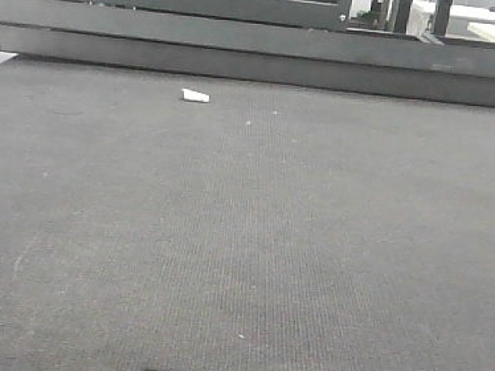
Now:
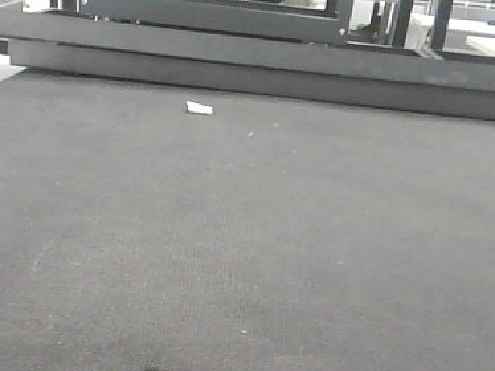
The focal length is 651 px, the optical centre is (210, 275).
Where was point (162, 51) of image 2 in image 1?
[157, 36]
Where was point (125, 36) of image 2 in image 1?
[119, 21]
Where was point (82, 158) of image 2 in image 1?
[72, 148]
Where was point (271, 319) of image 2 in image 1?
[271, 323]
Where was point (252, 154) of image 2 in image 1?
[250, 144]
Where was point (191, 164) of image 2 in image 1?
[186, 155]
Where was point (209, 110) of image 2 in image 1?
[206, 98]
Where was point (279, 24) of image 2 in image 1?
[279, 10]
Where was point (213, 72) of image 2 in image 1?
[210, 58]
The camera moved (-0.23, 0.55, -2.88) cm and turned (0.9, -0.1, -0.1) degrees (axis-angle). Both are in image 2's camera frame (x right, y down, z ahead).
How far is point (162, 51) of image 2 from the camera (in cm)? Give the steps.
In image 1: (157, 36)
Lens distortion: small
Without the rotation = (157, 36) rotated by (-0.9, 0.1, 0.1) degrees = (159, 47)
Disparity in y = 47 - 51 = -4 px, too small to triangulate
Depth by eye ~ 96.0 cm
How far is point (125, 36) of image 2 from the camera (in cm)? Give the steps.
In image 1: (119, 21)
Lens distortion: small
Without the rotation = (119, 21) rotated by (-0.9, 0.1, 0.1) degrees = (121, 33)
Disparity in x = 121 - 125 = -4 px, too small to triangulate
Depth by eye ~ 96.3 cm
